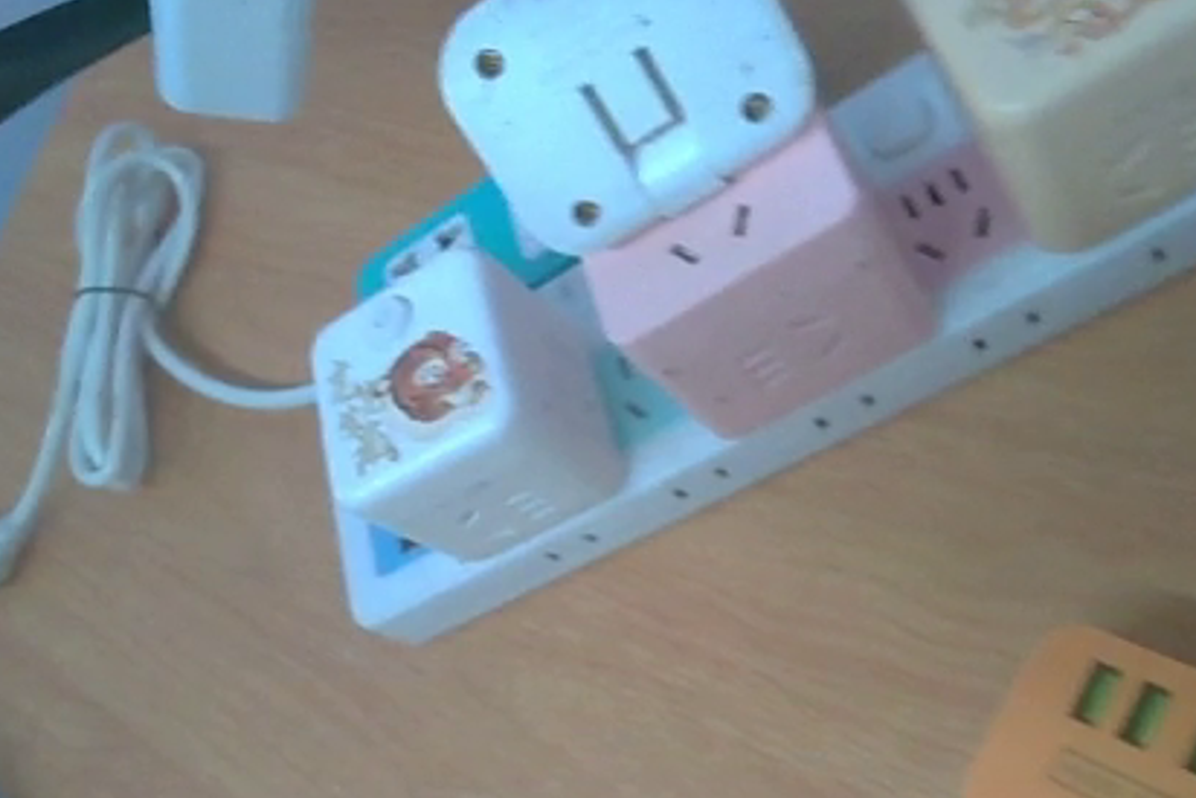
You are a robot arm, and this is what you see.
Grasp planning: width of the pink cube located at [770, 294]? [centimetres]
5.8 centimetres or so.
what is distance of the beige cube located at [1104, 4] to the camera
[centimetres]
I'd say 20.4 centimetres.
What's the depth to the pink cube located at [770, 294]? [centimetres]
Depth: 23.8 centimetres.
